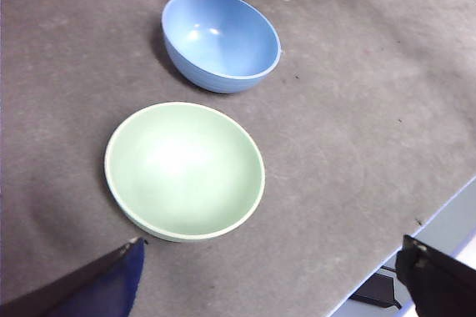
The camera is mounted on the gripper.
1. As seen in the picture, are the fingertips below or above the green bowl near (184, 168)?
Below.
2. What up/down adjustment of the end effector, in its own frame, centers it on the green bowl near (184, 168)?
Down by 2.2 inches.
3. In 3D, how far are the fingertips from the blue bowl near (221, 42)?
About 16.0 inches.
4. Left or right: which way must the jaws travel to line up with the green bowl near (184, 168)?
Left.
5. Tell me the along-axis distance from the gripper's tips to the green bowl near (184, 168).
About 9.5 inches.
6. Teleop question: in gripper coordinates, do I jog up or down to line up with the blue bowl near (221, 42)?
Up.
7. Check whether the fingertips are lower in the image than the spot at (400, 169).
Yes.
